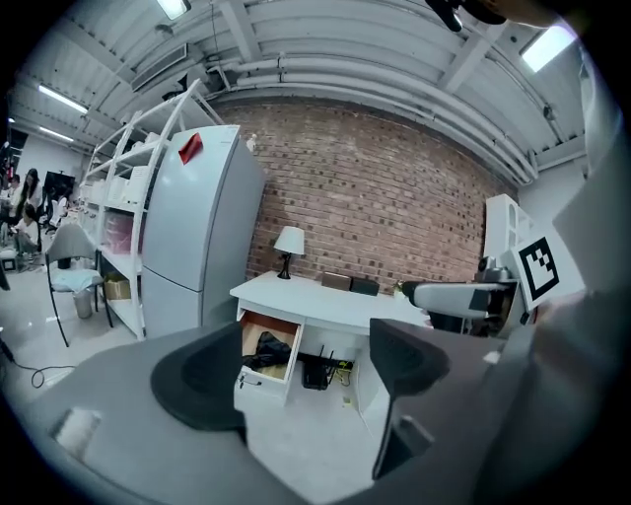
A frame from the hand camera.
Query: Point <288, 138>: more than 50 cm from the lens or not?
Result: Yep.
Query: What distance is point <236, 121> from the camera at (centimetres)?
Result: 119.9 cm.
Query: Does the camera see point <187, 280> from a shorter distance than point <307, 261>?
Result: Yep.
Query: please estimate depth for point <326, 365>
Give it in centimetres.
Result: 111.4 cm.
Query: Tell me the distance from the viewpoint to point <219, 248>. Give it in centimetres.
Result: 72.0 cm.
